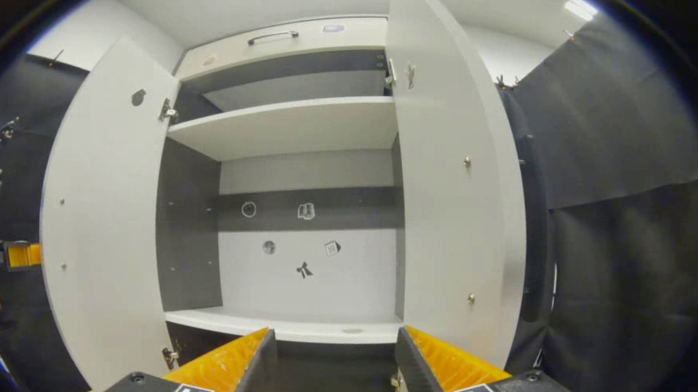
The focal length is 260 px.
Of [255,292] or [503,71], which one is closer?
[255,292]

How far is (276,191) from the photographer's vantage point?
0.33 metres

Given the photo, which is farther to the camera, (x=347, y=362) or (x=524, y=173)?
(x=524, y=173)

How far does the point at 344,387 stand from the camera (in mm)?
208

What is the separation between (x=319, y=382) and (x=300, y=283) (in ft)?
0.48

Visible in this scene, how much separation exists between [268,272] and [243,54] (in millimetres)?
311

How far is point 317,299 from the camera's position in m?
0.29

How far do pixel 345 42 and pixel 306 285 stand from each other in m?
0.33

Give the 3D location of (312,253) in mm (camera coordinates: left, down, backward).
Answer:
(46, 81, -308)

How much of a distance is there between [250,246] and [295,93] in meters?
0.23

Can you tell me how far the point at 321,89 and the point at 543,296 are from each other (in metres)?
0.50

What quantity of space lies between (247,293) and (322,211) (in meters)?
0.16

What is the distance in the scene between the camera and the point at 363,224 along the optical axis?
1.016 ft

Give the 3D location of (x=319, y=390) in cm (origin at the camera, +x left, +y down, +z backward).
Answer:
(3.0, 24.5, -20.4)

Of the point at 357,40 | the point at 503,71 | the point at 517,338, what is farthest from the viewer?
the point at 503,71

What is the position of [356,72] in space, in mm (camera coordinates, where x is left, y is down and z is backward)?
(-11, -168, -271)

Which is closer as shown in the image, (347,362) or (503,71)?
(347,362)

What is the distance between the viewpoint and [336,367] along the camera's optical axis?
23.3cm

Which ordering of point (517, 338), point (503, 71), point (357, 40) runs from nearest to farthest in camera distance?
1. point (357, 40)
2. point (517, 338)
3. point (503, 71)

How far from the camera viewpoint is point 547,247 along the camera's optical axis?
0.33 metres

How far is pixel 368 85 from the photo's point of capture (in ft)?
0.90

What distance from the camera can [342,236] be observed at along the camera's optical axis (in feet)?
1.01

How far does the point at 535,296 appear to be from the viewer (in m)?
0.32
